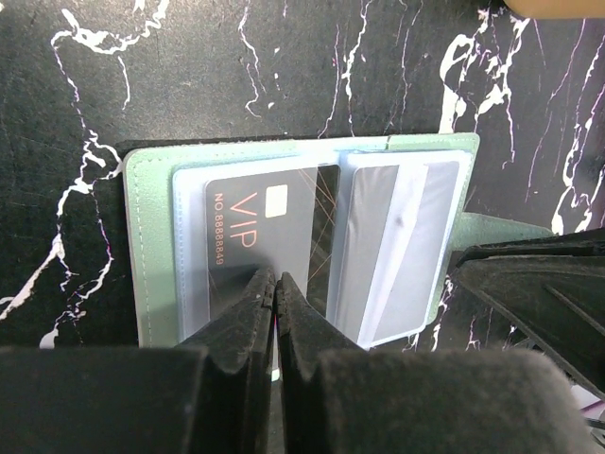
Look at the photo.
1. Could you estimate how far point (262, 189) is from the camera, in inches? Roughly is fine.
5in
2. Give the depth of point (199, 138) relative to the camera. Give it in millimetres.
125mm
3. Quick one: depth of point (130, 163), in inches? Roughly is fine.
4in
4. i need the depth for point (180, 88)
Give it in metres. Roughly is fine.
0.12m
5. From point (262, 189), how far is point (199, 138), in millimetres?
27mm
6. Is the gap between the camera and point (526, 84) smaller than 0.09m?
no
